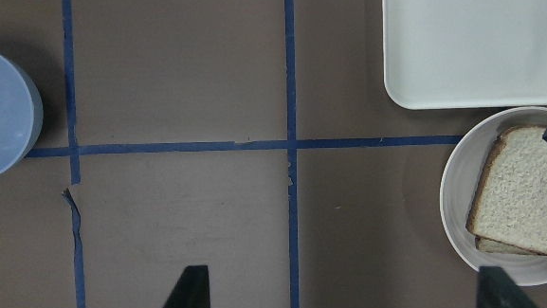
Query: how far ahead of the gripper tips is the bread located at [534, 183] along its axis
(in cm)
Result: 30.9 centimetres ahead.
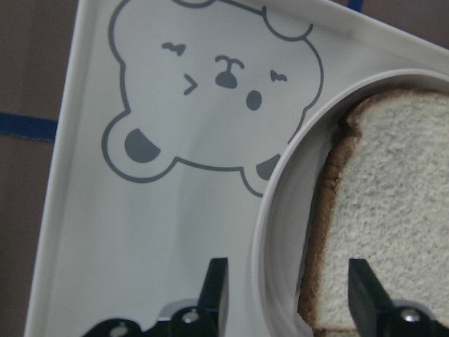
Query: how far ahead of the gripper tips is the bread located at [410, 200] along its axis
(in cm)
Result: 5.1 centimetres ahead.
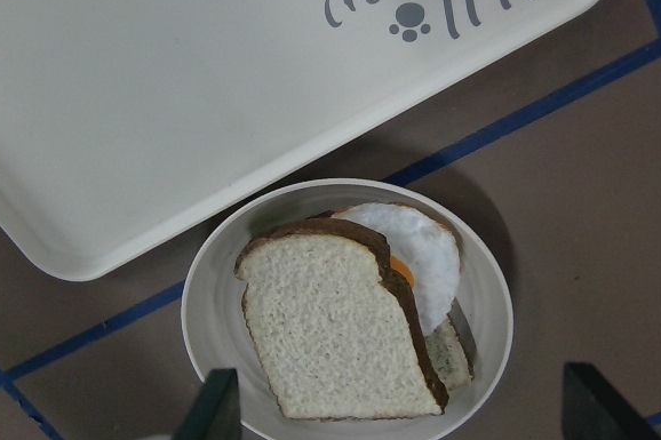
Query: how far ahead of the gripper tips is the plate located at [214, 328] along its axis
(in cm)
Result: 17.4 centimetres ahead.
